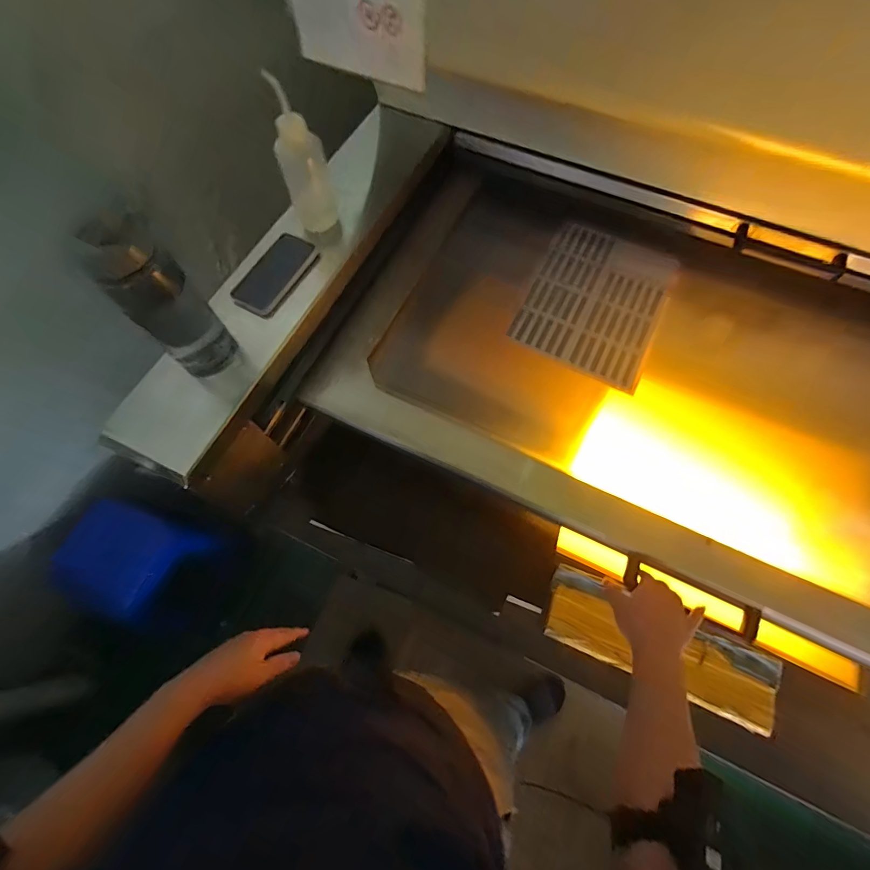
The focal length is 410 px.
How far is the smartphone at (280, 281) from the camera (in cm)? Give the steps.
Edge pixels: (305, 240), (245, 310)
Real size across the line of sight ≈ 16.1 cm
Size in pixels = √((305 - 245)² + (310 - 240)²) = 92 px
Depth = focal length × real size / size in pixels = 410 × 16.1 / 92 = 71.8 cm
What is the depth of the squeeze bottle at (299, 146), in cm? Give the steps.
Edge pixels: (264, 69), (323, 243)
Real size across the line of sight ≈ 30.4 cm
Size in pixels = √((323 - 264)² + (243 - 69)²) = 184 px
Depth = focal length × real size / size in pixels = 410 × 30.4 / 184 = 67.7 cm
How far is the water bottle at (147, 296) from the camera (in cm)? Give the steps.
Edge pixels: (91, 218), (218, 374)
Real size across the line of sight ≈ 27.1 cm
Size in pixels = √((218 - 91)² + (374 - 218)²) = 201 px
Depth = focal length × real size / size in pixels = 410 × 27.1 / 201 = 55.3 cm
